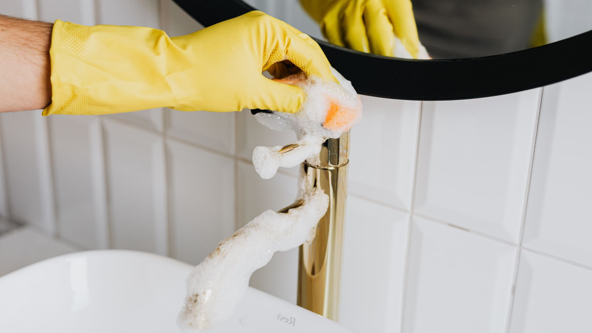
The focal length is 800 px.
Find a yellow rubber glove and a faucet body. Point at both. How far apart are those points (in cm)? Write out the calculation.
Yellow rubber glove: at (178, 67), depth ≈ 69.5 cm
Faucet body: at (325, 234), depth ≈ 77.3 cm
Difference in the image plane ≈ 19.9 cm
Depth difference = 77.3 − 69.5 = 7.8 cm
Total distance = √(difference in the image plane² + depth difference²) = √(19.9² + 7.8²) = 21.4 cm
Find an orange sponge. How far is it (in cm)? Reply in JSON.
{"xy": [334, 107], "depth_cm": 71.8}
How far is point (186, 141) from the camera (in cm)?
103.9
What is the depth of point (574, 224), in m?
0.750
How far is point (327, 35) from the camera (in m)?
0.818
